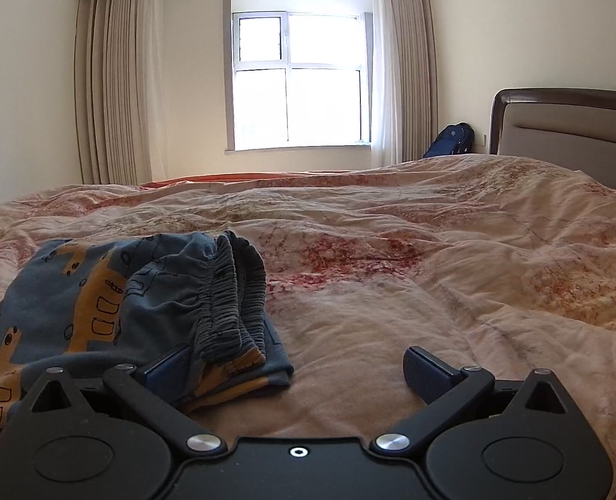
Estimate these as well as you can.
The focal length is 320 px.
Which is farther away in this picture, point [416, 13] or point [164, 389]?
Answer: point [416, 13]
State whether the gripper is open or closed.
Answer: The gripper is open.
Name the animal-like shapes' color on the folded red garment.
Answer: The garment is blue, with orange-yellow shapes.
Are the camera and the dark blue backpack at pixel [451, 141] separated by more than 500 cm? Write 1 for yes and 0 for no.
Answer: 0
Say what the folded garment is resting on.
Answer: The bed's patterned cover.
which is deeper point [389, 100] or point [468, 225]
Answer: point [389, 100]
